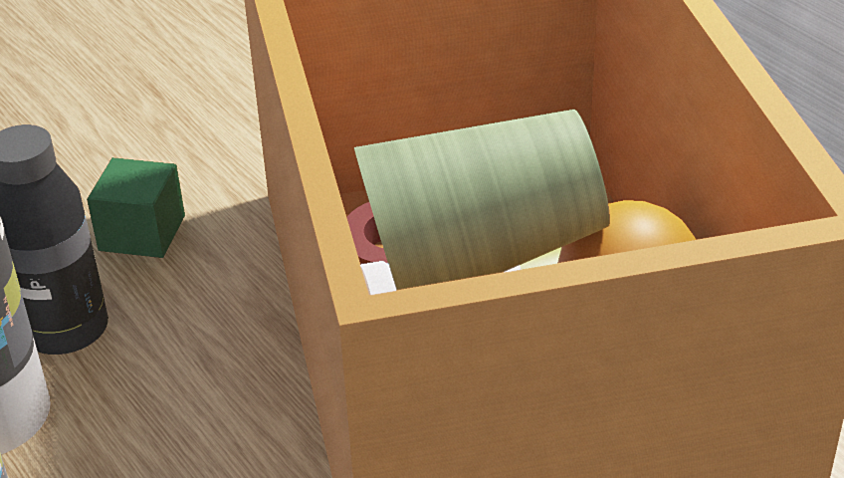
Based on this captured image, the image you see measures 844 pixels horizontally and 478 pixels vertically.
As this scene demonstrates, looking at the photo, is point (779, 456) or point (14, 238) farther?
point (14, 238)

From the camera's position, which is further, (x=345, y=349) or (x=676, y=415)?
(x=676, y=415)

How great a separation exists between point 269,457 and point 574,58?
11.16 inches

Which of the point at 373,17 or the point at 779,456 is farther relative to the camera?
the point at 373,17

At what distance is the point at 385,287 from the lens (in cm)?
63.7

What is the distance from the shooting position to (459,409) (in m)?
0.529

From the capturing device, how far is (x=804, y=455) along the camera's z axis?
59.1cm

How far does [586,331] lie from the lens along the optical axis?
0.518 meters

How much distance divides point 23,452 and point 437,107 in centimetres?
28.7

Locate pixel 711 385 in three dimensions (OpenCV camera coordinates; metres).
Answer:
(0.110, 0.056, 0.551)

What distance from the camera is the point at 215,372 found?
2.348 ft

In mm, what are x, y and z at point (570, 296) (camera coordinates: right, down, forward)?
(52, 20, 505)

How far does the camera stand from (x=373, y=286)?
2.091ft

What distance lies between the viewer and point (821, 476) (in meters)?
0.603

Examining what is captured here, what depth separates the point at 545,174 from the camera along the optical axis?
1.806ft

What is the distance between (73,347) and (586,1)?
0.324 metres

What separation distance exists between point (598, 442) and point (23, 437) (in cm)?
28.5
